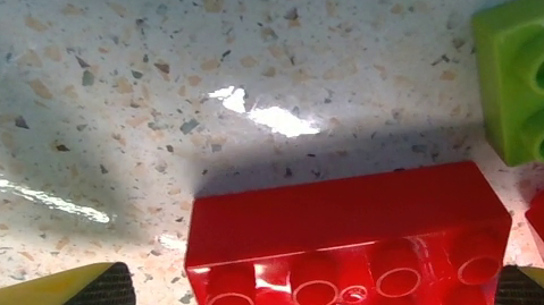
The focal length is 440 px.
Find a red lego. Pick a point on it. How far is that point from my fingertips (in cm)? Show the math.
Where the fingertips would meet: at (313, 287), depth ≈ 9.3 cm
Red lego: at (314, 264), depth ≈ 8.3 cm
Forward = object depth − fingertip depth = 8.3 − 9.3 = -1.0 cm
Right of the fingertips ≈ 0.0 cm
Down from the fingertips ≈ -0.8 cm
Total distance = √(forward² + right² + down²) = √((-1.0)² + 0.0² + (-0.8)²) = 1.3 cm
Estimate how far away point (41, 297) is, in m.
0.073
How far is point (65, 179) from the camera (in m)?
0.091
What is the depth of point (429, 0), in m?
0.079
